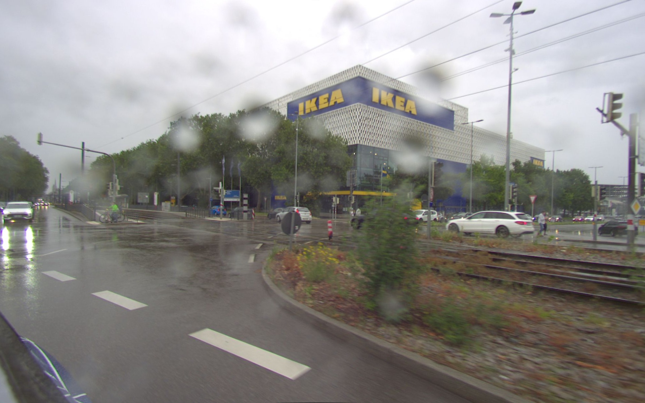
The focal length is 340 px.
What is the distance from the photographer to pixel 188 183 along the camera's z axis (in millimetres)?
78385

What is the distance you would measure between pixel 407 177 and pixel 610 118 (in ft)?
148

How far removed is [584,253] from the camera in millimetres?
11129

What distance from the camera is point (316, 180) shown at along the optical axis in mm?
52717

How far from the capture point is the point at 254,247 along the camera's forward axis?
475 inches

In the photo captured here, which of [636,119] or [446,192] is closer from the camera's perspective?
[636,119]

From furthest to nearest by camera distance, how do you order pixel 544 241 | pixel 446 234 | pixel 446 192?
pixel 446 192
pixel 446 234
pixel 544 241

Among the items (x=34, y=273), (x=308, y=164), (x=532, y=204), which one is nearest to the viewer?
(x=34, y=273)

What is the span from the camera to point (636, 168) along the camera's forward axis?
53.0 feet

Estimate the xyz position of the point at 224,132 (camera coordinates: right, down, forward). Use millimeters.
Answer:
(-18434, -13187, 66809)

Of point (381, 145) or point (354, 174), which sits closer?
point (354, 174)

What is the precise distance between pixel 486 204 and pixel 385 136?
27.6 m

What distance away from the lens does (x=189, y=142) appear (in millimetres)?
67479

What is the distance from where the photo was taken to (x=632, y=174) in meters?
16.3

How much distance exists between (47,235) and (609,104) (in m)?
26.0

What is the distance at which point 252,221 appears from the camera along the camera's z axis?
3130 centimetres

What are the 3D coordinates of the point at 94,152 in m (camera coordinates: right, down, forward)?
(-17.80, -3.73, 26.78)

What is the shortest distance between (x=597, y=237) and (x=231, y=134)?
5885cm

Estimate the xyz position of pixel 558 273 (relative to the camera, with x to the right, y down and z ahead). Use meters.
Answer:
(5.66, 1.67, 7.88)

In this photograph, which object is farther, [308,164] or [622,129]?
[308,164]

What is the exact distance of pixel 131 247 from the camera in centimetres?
1191

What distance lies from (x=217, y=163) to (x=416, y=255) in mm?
71389

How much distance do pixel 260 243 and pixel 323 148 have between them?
140 feet
